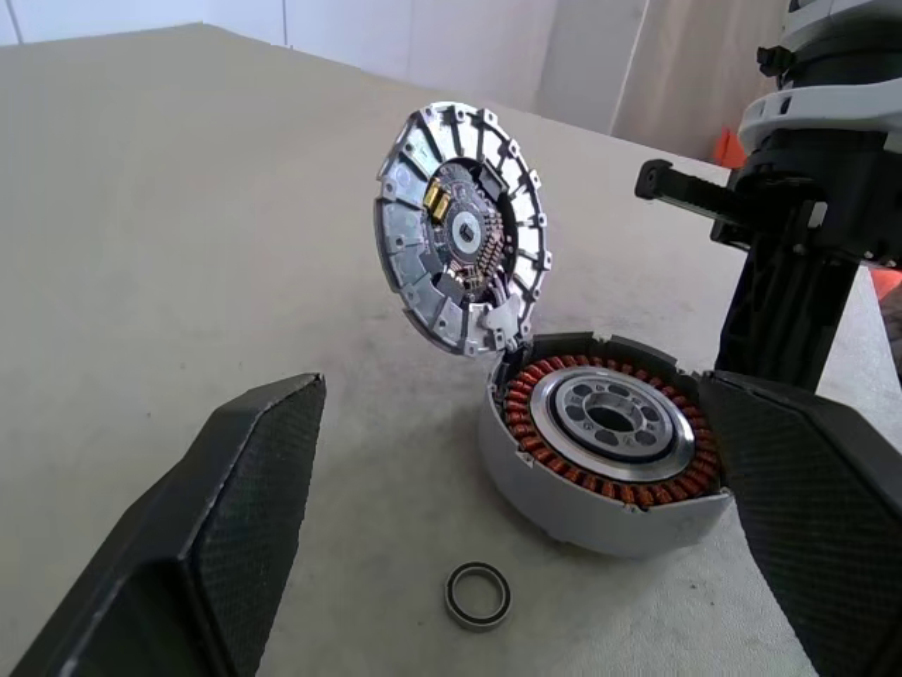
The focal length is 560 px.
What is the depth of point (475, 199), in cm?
20.6
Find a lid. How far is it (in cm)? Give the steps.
Position in the image: (461, 243)
Edges: (440, 104), (481, 353)
Apparent size = sqrt((481 - 440)**2 + (353 - 104)**2) = 252 px
Real size ~ 8.8 cm
Depth = focal length * real size / apparent size = 560 * 8.8 / 252 = 19.6 cm
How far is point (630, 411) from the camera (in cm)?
20.9
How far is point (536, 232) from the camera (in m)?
0.23
